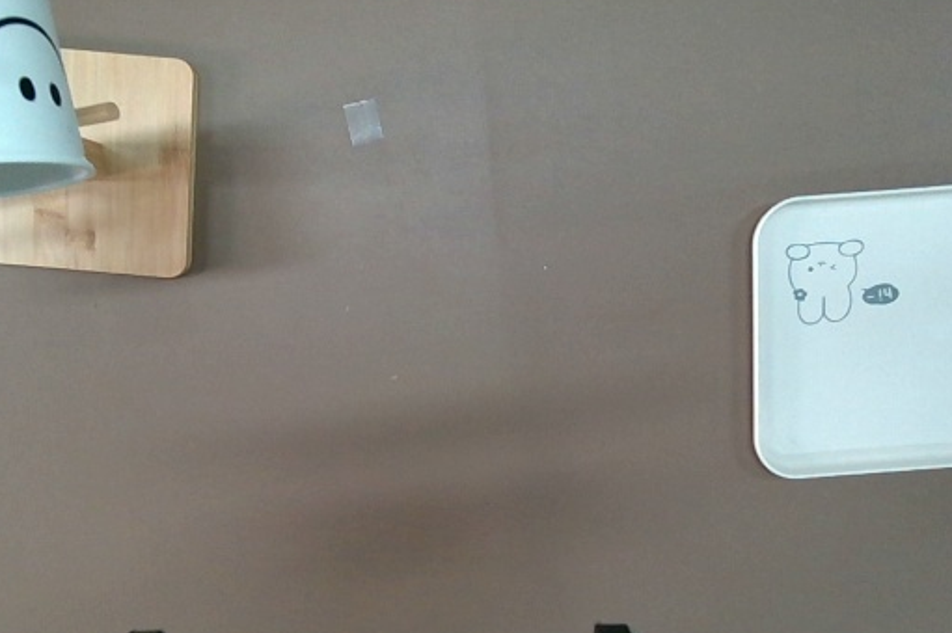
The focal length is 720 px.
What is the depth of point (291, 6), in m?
0.524
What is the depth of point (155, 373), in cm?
56.5
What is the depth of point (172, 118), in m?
0.525
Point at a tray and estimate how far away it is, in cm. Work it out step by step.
Position in the image: (885, 293)
Edge pixels: (886, 192), (886, 470)
Apparent size = 470 - 192 = 278 px
True size ≈ 21.7 cm
Distance = focal length * true size / apparent size = 720 * 21.7 / 278 = 56.2 cm
